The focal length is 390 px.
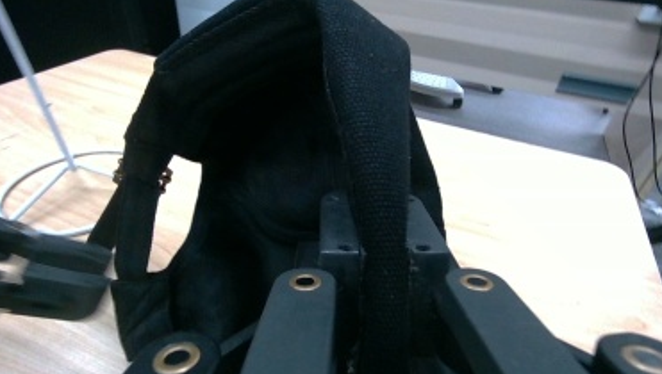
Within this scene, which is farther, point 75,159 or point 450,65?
point 450,65

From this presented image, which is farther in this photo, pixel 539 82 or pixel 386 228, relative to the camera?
pixel 539 82

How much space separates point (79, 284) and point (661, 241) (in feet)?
4.326

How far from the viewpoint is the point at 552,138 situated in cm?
154.9

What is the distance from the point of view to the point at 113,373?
0.226 m

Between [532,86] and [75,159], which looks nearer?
[75,159]

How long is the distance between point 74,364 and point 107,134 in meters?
0.292

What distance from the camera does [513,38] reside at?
3.888ft

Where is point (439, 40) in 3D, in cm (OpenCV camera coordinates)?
(36.0, -48.6, 128.8)

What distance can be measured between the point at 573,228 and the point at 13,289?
0.403m

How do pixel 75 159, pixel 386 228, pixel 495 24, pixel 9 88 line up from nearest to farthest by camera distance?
pixel 386 228 < pixel 75 159 < pixel 9 88 < pixel 495 24

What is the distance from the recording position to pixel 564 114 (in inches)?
68.05

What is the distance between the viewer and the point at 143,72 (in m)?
0.598

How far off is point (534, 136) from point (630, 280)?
140.4cm

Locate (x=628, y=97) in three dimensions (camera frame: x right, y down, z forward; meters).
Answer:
(0.864, -0.261, 1.118)

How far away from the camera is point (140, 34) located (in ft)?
4.717

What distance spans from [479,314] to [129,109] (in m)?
0.532

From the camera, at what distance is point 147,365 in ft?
0.176

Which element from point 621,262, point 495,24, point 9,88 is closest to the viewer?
point 621,262

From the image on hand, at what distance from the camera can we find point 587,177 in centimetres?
42.0

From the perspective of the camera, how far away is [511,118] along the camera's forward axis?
1.680m

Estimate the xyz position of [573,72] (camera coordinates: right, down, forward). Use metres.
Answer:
(0.724, -0.343, 1.153)

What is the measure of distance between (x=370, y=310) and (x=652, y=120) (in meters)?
1.409
